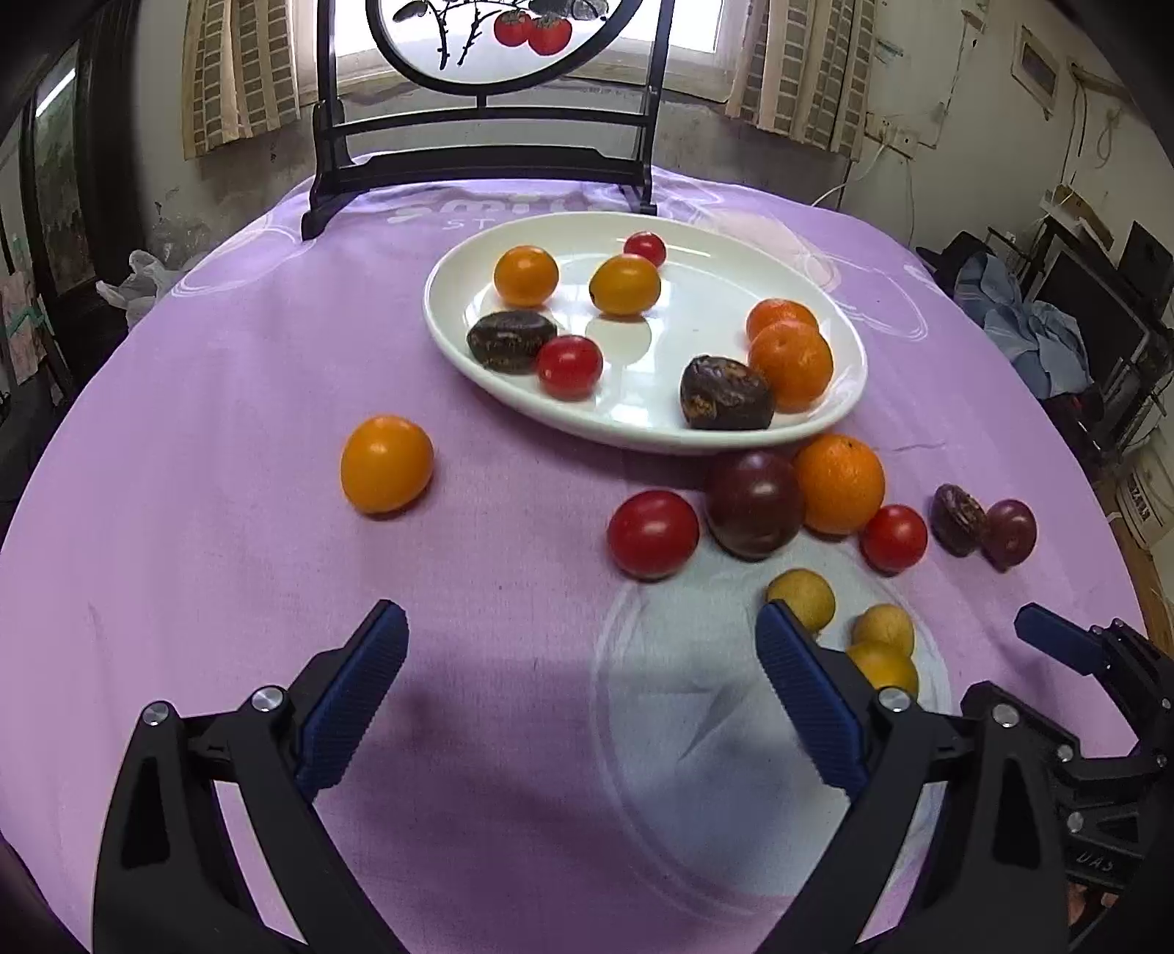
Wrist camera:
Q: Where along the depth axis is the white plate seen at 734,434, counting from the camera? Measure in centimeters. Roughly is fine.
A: The range from the camera to the white plate seen at 734,434 is 16 centimeters.
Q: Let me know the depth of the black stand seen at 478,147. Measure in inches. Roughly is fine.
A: The depth of the black stand seen at 478,147 is 14 inches.
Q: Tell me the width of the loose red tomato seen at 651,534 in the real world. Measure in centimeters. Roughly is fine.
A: A grasp on the loose red tomato seen at 651,534 requires a jaw opening of about 3 centimeters.
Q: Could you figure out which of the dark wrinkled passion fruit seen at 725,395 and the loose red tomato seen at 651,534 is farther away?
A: Measured from the camera, the farther of the dark wrinkled passion fruit seen at 725,395 and the loose red tomato seen at 651,534 is the dark wrinkled passion fruit.
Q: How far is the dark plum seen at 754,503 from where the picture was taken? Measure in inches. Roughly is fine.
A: Seen from the camera, the dark plum seen at 754,503 lies at a depth of 6 inches.
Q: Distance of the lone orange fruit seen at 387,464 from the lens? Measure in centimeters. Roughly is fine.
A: The range from the camera to the lone orange fruit seen at 387,464 is 15 centimeters.
